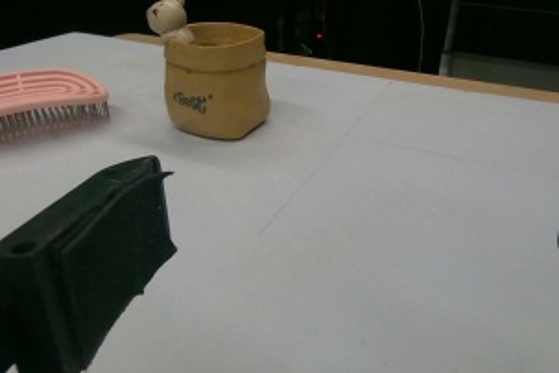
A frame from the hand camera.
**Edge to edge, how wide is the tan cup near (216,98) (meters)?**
0.075 m or so.

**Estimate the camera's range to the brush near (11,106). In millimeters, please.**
Maybe 299 mm.

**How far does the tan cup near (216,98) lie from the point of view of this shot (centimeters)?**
I'd estimate 30.1 cm.

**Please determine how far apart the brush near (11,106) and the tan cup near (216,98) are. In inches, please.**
The distance is about 6.1 in.

